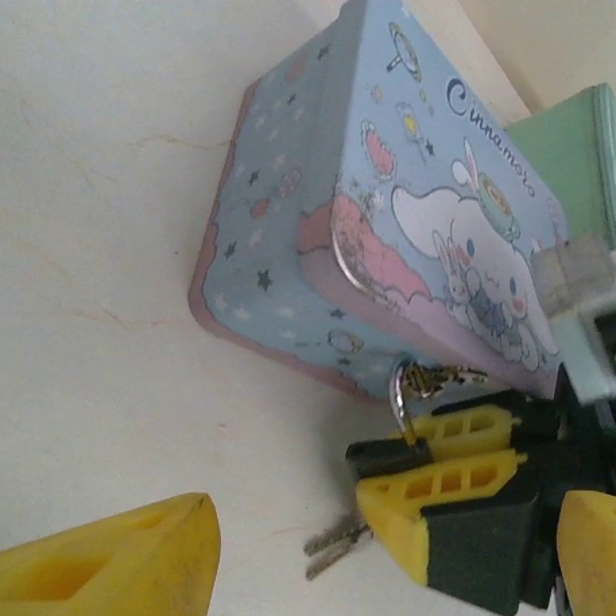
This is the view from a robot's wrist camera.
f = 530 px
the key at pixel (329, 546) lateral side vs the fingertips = left
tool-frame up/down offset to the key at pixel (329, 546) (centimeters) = down 11
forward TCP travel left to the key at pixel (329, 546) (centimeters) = 8
